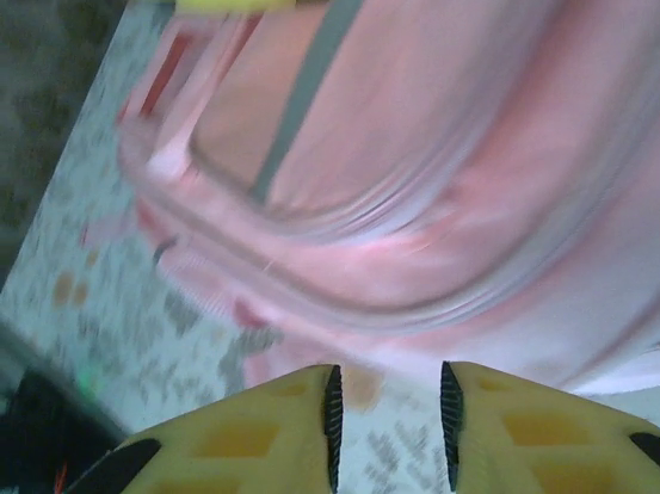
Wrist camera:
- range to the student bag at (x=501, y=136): 13.5 centimetres
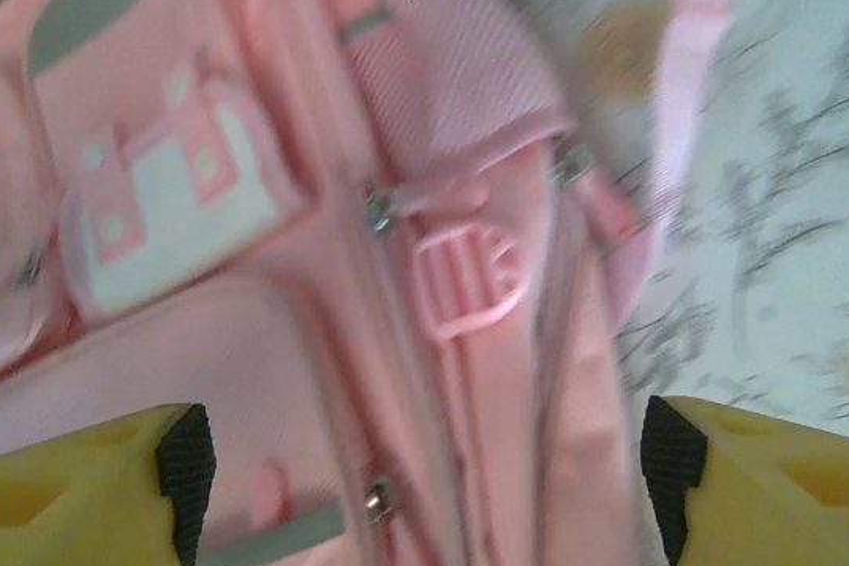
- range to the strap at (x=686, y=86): 20.8 centimetres
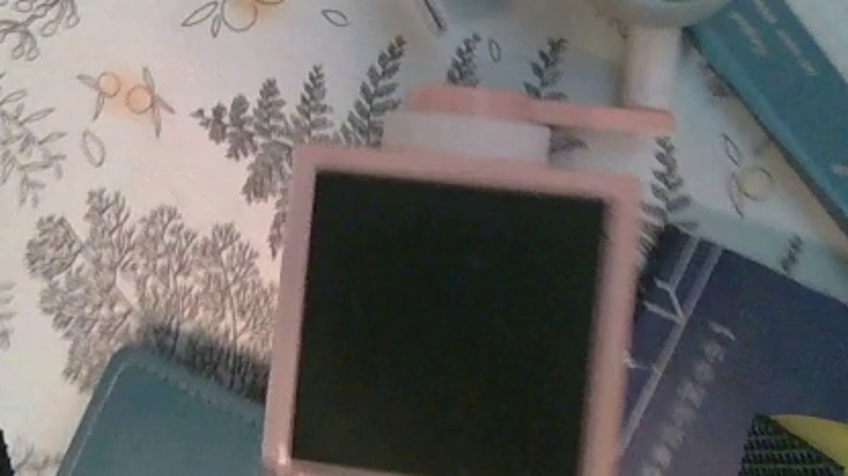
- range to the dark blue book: 17.0 centimetres
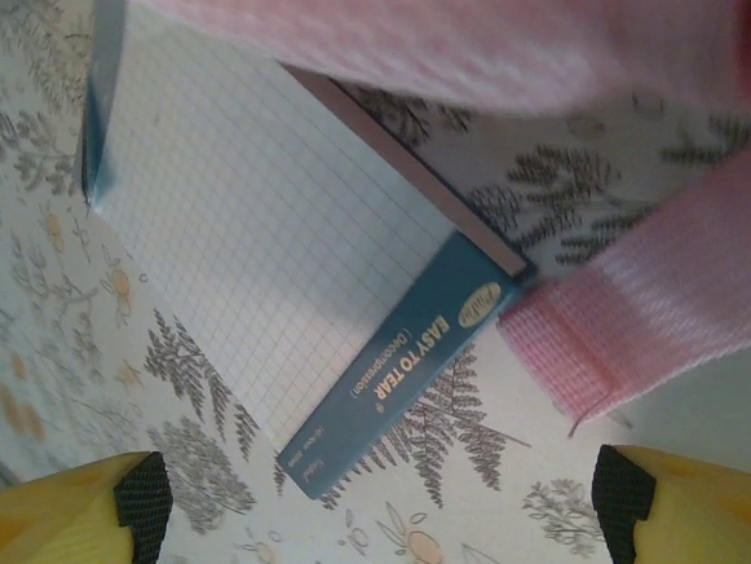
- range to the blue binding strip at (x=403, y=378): 11.2 centimetres
